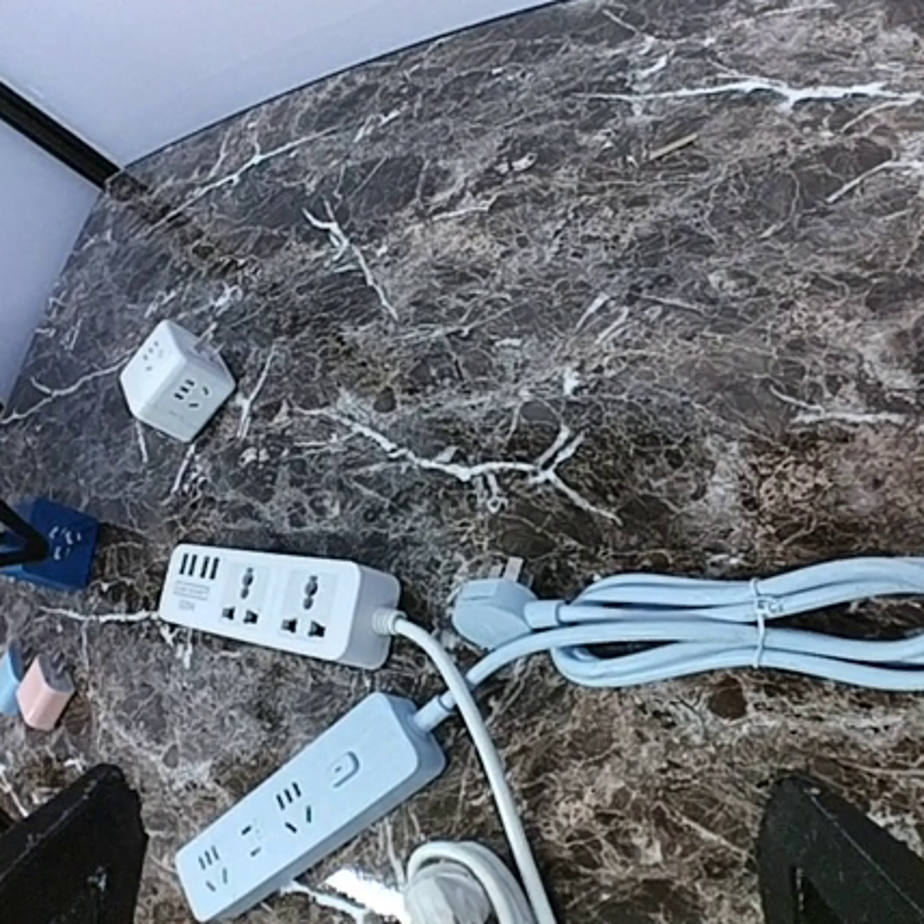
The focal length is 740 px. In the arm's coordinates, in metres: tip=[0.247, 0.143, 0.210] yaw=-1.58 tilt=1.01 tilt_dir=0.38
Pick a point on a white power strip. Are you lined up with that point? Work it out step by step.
White power strip: at (294, 605)
Spot straight below the gripper: (729, 780)
Offset right in the image ~ -0.197 m
Offset up in the image ~ 0.090 m
Image right, in the arm's axes = (cos(yaw), sin(yaw)) = (cos(-1.58), sin(-1.58)) = (-0.009, -1.000)
Image up, in the arm's axes = (-sin(yaw), cos(yaw)) = (1.000, -0.009)
Move = offset right * image right + offset up * image up = -0.197 * (-0.009, -1.000) + 0.090 * (1.000, -0.009) = (0.092, 0.196) m
Goal = tip + move = (0.247, 0.143) + (0.092, 0.196) = (0.339, 0.339) m
Length of the move = sqrt(0.092**2 + 0.196**2) = 0.217 m
Lined up (within 0.02 m)? 0.217 >= 0.02, so no
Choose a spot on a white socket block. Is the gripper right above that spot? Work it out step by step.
White socket block: at (175, 381)
Spot straight below the gripper: (729, 780)
Offset right in the image ~ -0.312 m
Offset up in the image ~ 0.250 m
Image right, in the arm's axes = (cos(yaw), sin(yaw)) = (cos(-1.58), sin(-1.58)) = (-0.009, -1.000)
Image up, in the arm's axes = (-sin(yaw), cos(yaw)) = (1.000, -0.009)
Move = offset right * image right + offset up * image up = -0.312 * (-0.009, -1.000) + 0.250 * (1.000, -0.009) = (0.253, 0.310) m
Goal = tip + move = (0.247, 0.143) + (0.253, 0.310) = (0.500, 0.453) m
Length of the move = sqrt(0.253**2 + 0.310**2) = 0.400 m
Lined up (within 0.02 m)? 0.400 >= 0.02, so no
